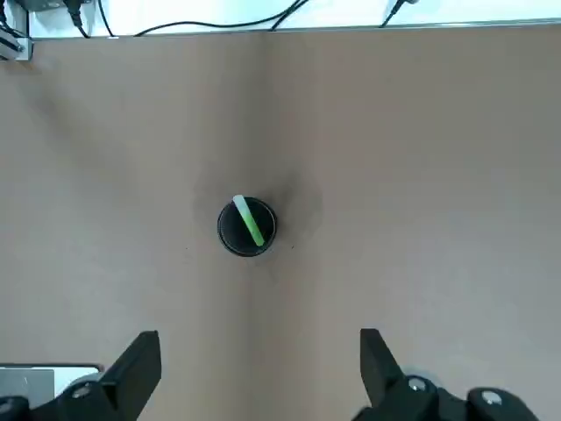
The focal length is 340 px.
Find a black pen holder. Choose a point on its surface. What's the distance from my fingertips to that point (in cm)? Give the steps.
Where the fingertips would meet: pixel (263, 331), depth ≈ 15.6 cm
Black pen holder: pixel (234, 234), depth ≈ 51.9 cm
Forward = object depth - fingertip depth = 51.9 - 15.6 = 36.3 cm
Right of the fingertips ≈ -6.3 cm
Down from the fingertips ≈ -2.0 cm
Straight-line distance = sqrt(forward^2 + right^2 + down^2) = sqrt(36.3^2 + (-6.3)^2 + (-2.0)^2) = 36.9 cm
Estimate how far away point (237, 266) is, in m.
0.60
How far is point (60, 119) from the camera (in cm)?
62.4
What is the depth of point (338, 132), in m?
0.59
